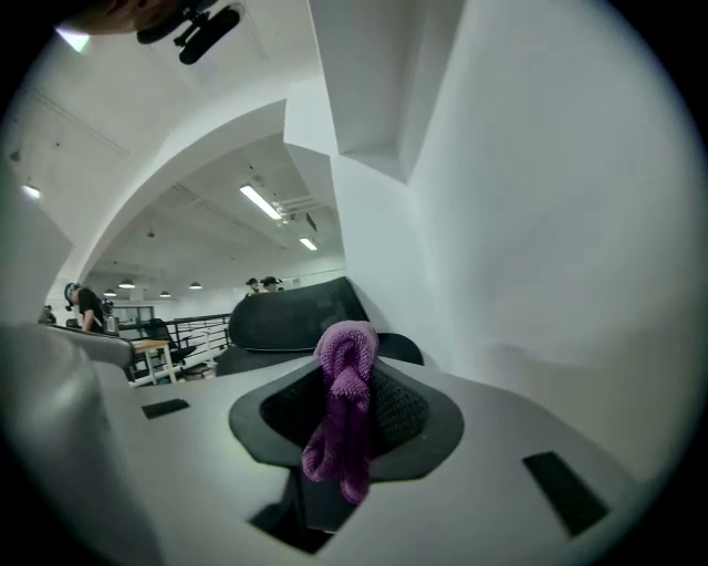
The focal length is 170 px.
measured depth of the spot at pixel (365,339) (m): 0.095
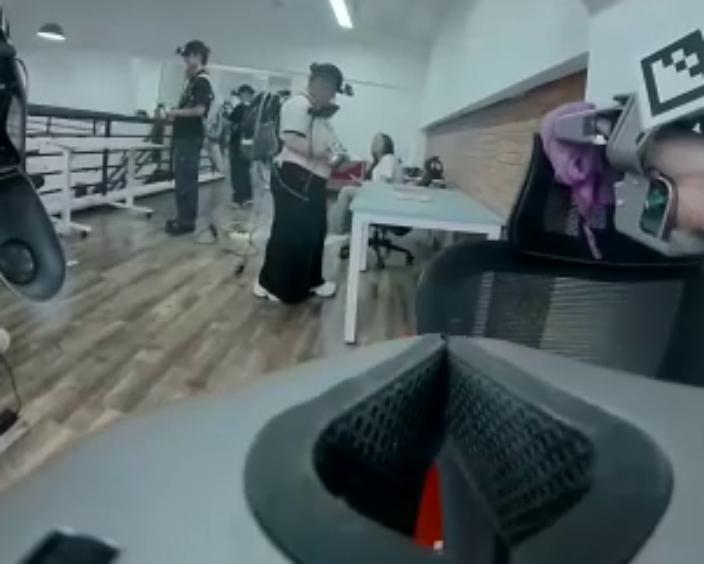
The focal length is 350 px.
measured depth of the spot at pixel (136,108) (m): 4.312
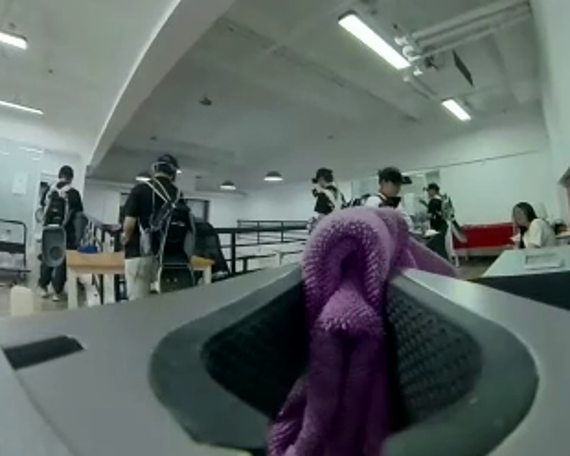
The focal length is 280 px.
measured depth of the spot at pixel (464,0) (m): 1.705
